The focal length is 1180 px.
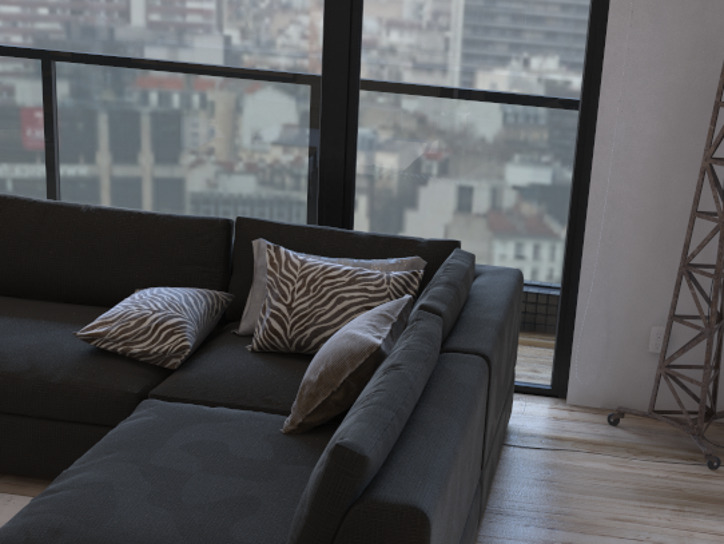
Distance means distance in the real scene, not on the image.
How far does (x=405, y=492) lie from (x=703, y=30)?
7.80 feet

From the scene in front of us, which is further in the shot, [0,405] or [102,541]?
[0,405]

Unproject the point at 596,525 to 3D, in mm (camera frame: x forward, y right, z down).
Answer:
(3498, 707, 767)

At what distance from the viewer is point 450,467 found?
256 cm

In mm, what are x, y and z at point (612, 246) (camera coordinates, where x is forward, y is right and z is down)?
(4293, 917, -95)

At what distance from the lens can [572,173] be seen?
4342 mm

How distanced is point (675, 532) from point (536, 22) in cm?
187

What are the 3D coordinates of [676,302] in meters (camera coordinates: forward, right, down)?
(4.08, 1.10, 0.11)

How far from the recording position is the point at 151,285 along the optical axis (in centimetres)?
412

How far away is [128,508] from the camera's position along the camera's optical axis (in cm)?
269

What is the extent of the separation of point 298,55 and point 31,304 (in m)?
1.30

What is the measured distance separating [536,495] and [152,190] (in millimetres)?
1985

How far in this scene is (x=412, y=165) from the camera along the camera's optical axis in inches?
176

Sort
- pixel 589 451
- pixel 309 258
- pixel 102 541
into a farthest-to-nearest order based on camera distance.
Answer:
pixel 589 451
pixel 309 258
pixel 102 541

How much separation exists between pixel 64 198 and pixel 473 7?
1773 millimetres

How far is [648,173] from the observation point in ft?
13.8

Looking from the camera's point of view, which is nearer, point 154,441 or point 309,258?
point 154,441

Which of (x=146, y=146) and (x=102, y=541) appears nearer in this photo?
(x=102, y=541)

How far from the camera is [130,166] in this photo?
186 inches

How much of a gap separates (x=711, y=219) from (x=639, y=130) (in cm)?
46

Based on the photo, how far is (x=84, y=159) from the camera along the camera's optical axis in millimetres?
4759

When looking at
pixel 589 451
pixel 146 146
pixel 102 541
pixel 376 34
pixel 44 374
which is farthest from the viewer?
pixel 146 146

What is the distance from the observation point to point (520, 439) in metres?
4.13
